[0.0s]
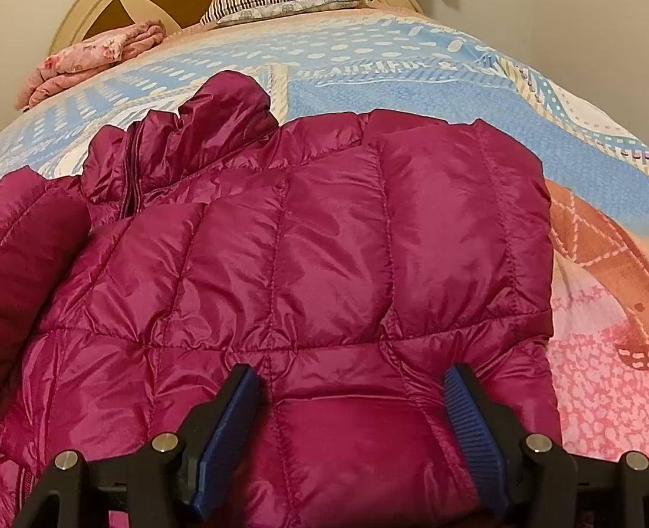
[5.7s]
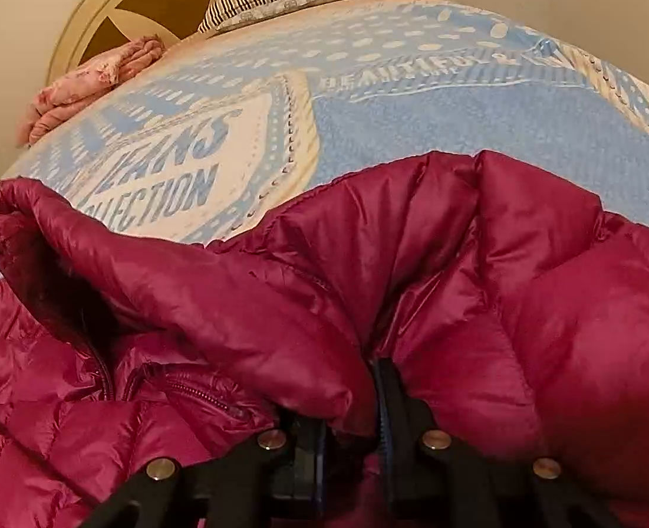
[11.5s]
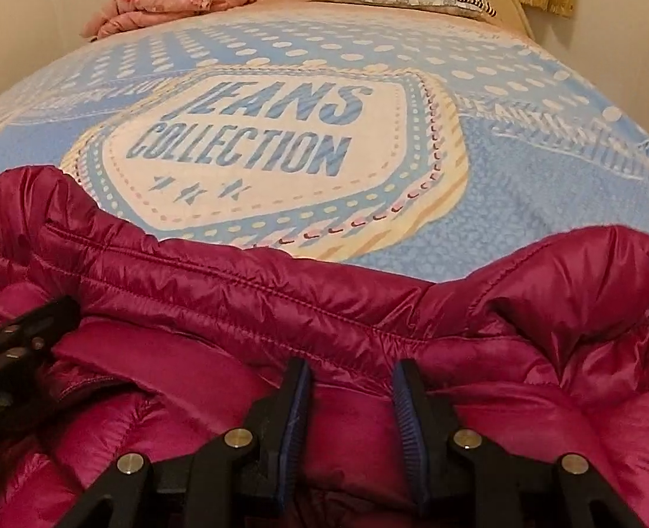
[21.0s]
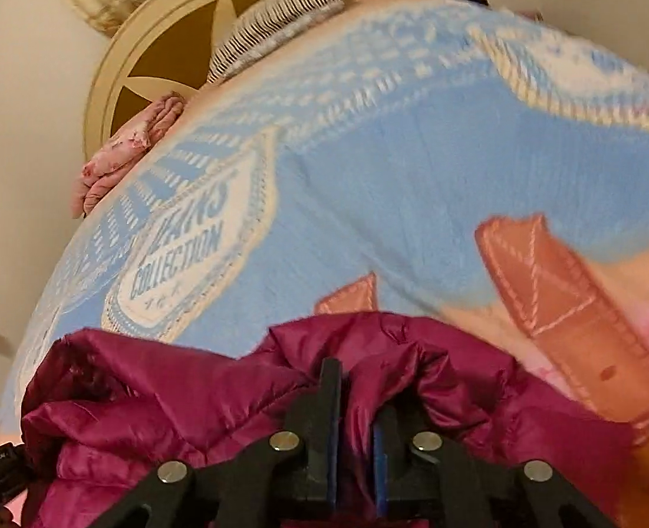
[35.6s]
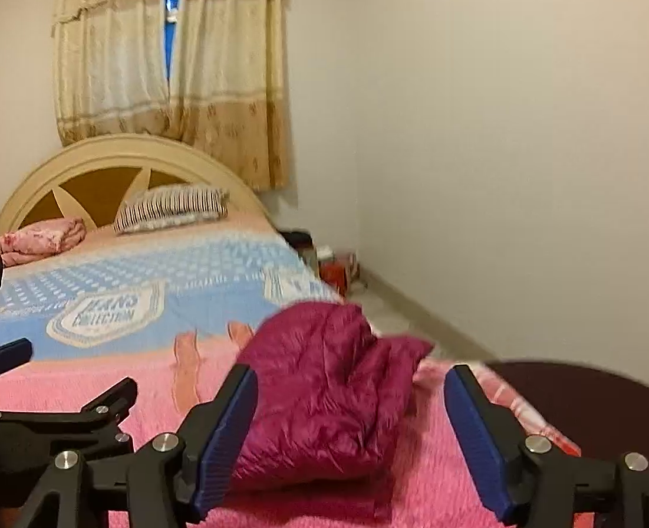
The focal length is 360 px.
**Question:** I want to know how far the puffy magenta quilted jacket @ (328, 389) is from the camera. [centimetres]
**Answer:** It's 37.4 centimeters away.

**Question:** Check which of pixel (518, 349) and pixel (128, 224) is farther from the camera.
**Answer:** My answer is pixel (128, 224).

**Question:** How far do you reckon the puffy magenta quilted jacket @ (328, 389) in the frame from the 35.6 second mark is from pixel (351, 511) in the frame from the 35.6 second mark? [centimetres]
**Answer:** I'd say 13.4 centimeters.

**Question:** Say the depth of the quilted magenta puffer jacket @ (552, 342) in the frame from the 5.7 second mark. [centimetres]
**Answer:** 7.9 centimeters, roughly.

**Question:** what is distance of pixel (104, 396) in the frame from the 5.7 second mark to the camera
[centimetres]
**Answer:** The depth is 13.2 centimeters.

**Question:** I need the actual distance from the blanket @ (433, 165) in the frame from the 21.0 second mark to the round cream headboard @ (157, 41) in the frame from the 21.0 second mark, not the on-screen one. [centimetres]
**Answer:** Just about 162.2 centimeters.

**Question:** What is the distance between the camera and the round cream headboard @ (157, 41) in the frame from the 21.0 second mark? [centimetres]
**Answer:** I'd say 128.4 centimeters.

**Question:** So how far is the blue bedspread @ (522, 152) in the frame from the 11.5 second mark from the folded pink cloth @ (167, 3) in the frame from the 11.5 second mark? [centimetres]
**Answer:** Around 111.5 centimeters, point to point.

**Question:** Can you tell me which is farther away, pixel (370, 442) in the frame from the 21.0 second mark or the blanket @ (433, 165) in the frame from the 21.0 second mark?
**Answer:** The blanket @ (433, 165) in the frame from the 21.0 second mark.

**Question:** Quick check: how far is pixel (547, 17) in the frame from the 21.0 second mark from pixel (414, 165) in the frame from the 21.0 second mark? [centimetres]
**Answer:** 177.1 centimeters or so.

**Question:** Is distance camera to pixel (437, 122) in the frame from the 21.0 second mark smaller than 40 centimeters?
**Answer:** Yes.

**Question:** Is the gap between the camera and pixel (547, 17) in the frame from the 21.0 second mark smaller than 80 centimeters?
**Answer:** No.

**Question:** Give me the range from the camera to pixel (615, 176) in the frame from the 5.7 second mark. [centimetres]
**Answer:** 15.4 centimeters, roughly.

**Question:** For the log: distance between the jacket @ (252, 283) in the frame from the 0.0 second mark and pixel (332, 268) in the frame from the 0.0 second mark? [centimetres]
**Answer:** Just about 3.2 centimeters.

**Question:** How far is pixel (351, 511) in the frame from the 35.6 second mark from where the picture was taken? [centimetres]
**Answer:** Pixel (351, 511) in the frame from the 35.6 second mark sits about 28.4 centimeters away.

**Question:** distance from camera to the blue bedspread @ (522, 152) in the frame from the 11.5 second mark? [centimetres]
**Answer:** Approximately 24.2 centimeters.

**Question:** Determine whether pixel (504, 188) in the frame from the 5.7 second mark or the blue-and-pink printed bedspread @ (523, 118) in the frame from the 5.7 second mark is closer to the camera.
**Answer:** The closer one is pixel (504, 188) in the frame from the 5.7 second mark.

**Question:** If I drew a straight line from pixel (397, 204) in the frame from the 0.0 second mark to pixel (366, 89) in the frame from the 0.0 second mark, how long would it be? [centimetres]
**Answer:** Looks like 25.7 centimeters.

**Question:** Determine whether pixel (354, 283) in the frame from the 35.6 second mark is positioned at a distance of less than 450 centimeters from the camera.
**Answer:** Yes.

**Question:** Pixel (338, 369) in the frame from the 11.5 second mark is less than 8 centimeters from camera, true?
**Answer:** No.

